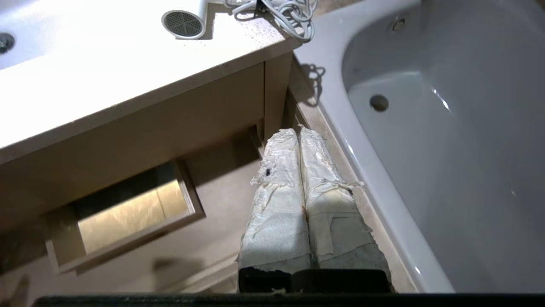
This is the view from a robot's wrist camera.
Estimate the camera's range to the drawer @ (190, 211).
Estimated at 838 mm.
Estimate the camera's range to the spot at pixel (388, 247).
Estimated at 597 mm.
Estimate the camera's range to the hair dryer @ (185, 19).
Estimated at 420 mm.
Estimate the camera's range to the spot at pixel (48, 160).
Estimated at 468 mm.
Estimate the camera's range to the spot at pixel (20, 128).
Estimated at 386 mm.
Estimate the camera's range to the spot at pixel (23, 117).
Estimated at 391 mm.
